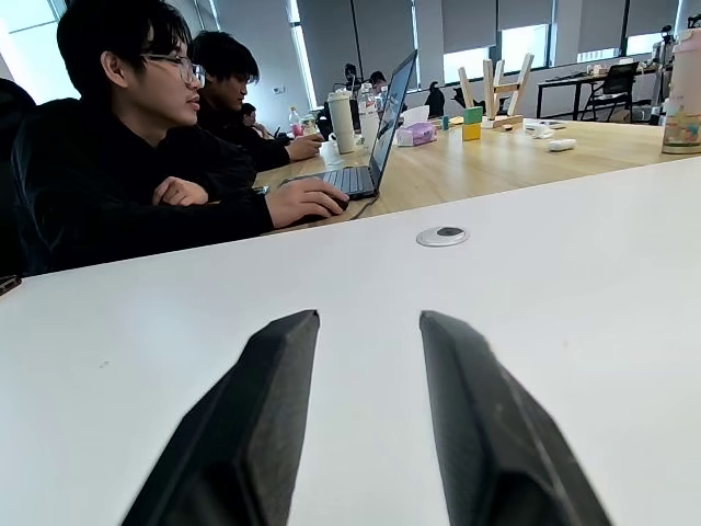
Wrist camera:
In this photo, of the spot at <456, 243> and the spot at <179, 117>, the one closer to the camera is the spot at <456, 243>.
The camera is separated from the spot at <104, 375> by 236mm.
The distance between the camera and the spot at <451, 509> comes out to 68mm.
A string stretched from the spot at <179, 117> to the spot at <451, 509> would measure 872mm.
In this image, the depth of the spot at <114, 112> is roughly 691mm.
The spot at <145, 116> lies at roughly 710mm from the camera.
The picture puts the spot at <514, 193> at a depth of 409mm.
